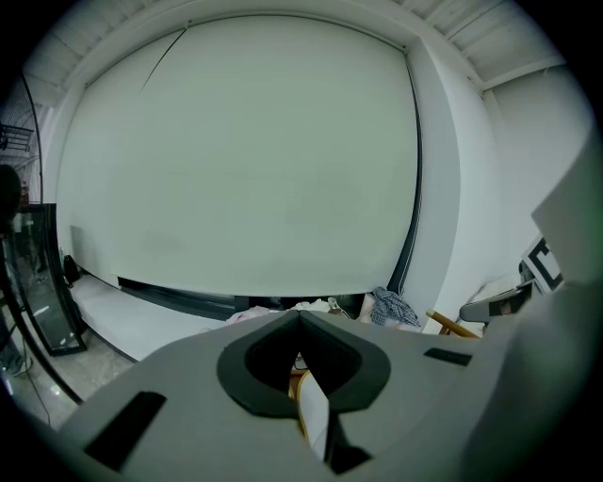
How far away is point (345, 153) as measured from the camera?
1.832ft

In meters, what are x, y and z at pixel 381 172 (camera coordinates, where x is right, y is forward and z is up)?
(0.412, 0.608, 0.346)

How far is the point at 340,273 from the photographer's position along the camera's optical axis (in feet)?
2.290

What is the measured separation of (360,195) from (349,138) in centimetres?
27.0

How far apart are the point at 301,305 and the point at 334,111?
94.4 cm

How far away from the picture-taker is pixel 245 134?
47.5 centimetres

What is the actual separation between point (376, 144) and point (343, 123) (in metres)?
0.195

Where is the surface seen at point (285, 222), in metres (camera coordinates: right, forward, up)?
(-0.051, 0.580, 0.081)

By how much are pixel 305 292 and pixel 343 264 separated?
9.25 inches

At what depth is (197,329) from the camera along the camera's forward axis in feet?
1.972

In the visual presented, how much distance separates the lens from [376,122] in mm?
547

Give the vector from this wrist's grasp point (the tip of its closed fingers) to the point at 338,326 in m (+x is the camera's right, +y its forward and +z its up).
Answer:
(0.018, -0.029, 0.000)

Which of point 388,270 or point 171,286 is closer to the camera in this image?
point 171,286

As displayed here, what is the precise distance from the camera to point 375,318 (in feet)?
2.152

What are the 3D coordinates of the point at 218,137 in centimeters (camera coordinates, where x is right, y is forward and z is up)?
(-32.6, 45.8, 42.7)

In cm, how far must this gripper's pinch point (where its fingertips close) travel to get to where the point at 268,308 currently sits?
79.5

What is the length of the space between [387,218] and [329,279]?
17.48 inches

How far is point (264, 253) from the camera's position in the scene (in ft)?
1.948

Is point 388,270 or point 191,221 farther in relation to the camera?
point 388,270

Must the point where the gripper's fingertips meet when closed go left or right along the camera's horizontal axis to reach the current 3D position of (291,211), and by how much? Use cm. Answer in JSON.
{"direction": "left", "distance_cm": 3.5}

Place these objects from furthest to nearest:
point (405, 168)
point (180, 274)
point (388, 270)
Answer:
point (388, 270) > point (405, 168) > point (180, 274)

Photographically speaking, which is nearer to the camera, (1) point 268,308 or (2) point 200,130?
(2) point 200,130

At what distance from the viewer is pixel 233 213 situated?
1.739 ft

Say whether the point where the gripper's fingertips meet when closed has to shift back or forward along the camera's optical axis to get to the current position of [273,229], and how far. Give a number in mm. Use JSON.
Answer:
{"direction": "forward", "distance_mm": 467}

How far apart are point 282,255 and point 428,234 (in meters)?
0.776

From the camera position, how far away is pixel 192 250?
527mm

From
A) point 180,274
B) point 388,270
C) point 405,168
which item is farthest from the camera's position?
point 388,270
